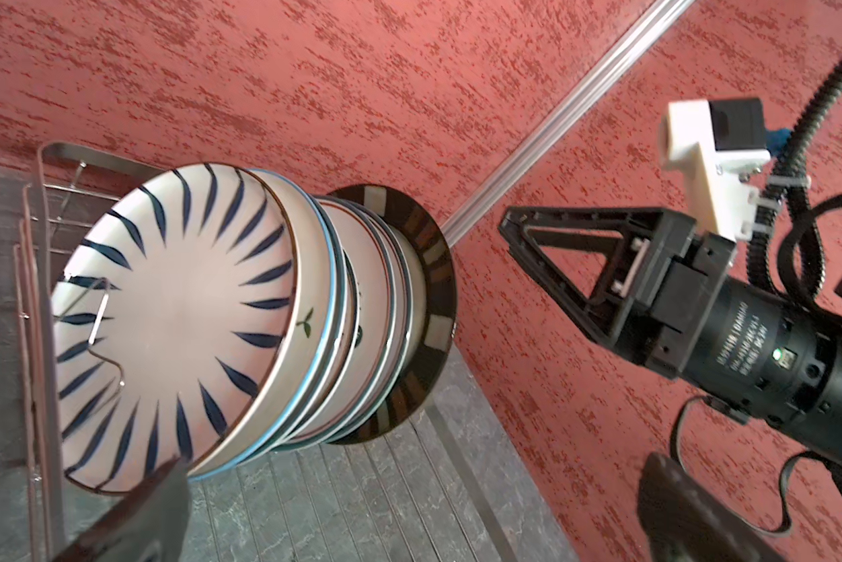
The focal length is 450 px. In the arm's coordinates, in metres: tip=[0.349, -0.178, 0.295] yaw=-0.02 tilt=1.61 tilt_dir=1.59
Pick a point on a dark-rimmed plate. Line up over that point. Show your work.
Dark-rimmed plate: pixel (435, 313)
Going straight down, the gripper lands: below the image
Offset right in the image: about 0.109 m
Offset up in the image: about 0.262 m
Image right, in the arm's axes = (cos(yaw), sin(yaw)) = (cos(-0.02), sin(-0.02)) = (1.000, -0.020)
Image up, in the arm's axes = (-sin(yaw), cos(yaw)) = (0.020, 1.000)
Move = offset right * image right + offset up * image up = 0.109 * (1.000, -0.020) + 0.262 * (0.020, 1.000) = (0.114, 0.260) m
Goal = tip + move = (0.349, -0.178) + (0.114, 0.260) = (0.463, 0.082) m
Length of the move = sqrt(0.114^2 + 0.260^2) = 0.284 m
Lined up already (within 0.02 m)? 0.284 >= 0.02, so no
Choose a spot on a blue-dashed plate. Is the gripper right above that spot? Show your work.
Blue-dashed plate: pixel (179, 325)
Going straight down, the gripper lands: below the image
Offset right in the image: about -0.051 m
Offset up in the image: about 0.186 m
Image right, in the arm's axes = (cos(yaw), sin(yaw)) = (cos(-0.02), sin(-0.02)) = (1.000, -0.020)
Image up, in the arm's axes = (-sin(yaw), cos(yaw)) = (0.020, 1.000)
Move = offset right * image right + offset up * image up = -0.051 * (1.000, -0.020) + 0.186 * (0.020, 1.000) = (-0.047, 0.187) m
Goal = tip + move = (0.349, -0.178) + (-0.047, 0.187) = (0.302, 0.009) m
Length of the move = sqrt((-0.047)^2 + 0.187^2) = 0.193 m
Lined up (within 0.02 m)? 0.193 >= 0.02, so no
